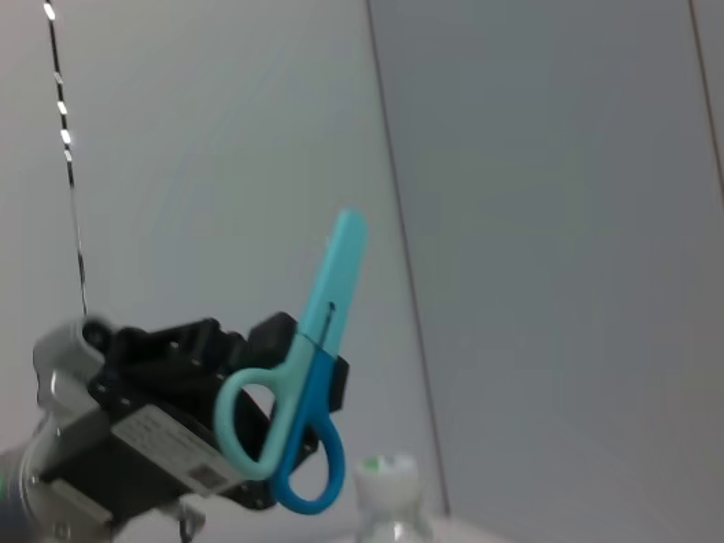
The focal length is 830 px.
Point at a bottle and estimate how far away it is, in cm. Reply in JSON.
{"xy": [387, 480], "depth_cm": 39.8}
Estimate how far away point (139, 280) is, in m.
0.842
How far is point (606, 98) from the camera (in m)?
0.628
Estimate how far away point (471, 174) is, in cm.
79.7
